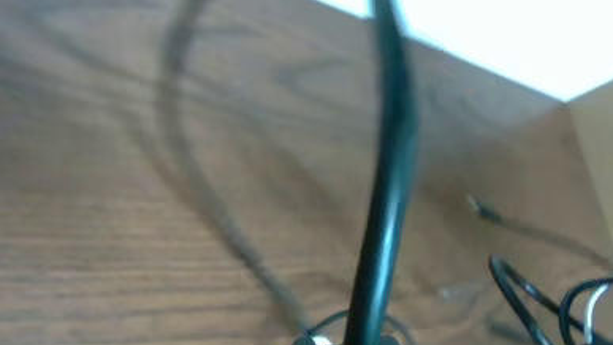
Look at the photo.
| distance from the point at (156, 261) to the point at (91, 337) (cm) | 5.6 |
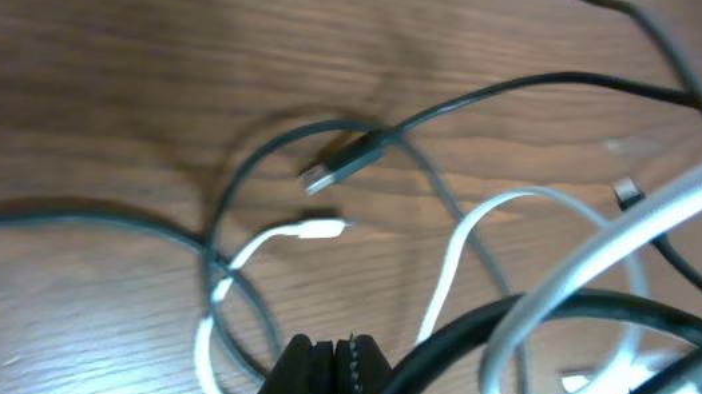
| distance from the point at (587, 202) to the point at (86, 160) (cm) | 31.9 |
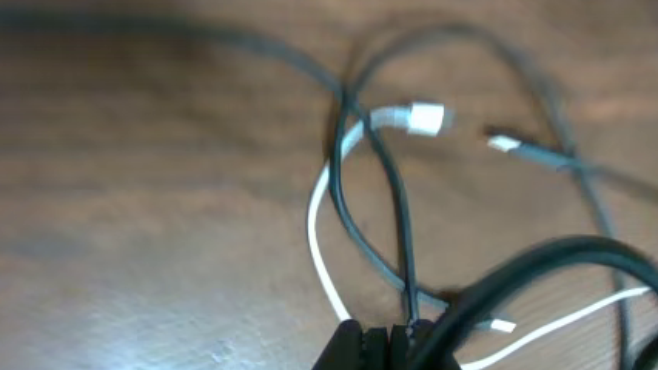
| distance from the point at (133, 137) to the point at (325, 191) (cm) | 7.9 |
